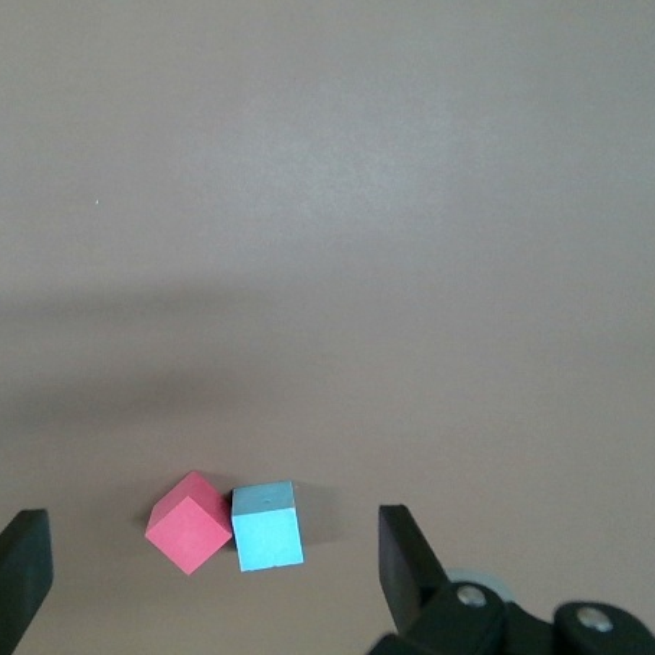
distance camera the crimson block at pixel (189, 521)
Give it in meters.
about 0.525 m
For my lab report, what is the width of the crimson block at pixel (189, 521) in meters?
about 0.076 m
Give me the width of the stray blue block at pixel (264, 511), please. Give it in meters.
about 0.060 m
